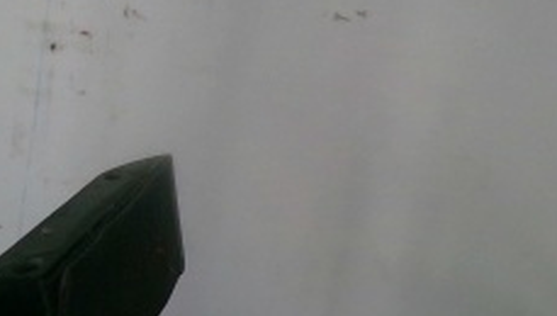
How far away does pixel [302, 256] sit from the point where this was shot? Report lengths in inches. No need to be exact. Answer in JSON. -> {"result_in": 10}
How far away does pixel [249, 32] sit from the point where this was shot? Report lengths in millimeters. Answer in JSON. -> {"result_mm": 251}
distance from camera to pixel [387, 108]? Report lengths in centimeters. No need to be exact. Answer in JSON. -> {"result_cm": 25}
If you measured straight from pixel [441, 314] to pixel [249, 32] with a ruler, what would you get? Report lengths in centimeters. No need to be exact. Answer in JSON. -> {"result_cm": 17}
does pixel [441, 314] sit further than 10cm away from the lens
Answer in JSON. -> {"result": true}
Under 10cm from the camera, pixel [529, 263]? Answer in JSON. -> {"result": false}
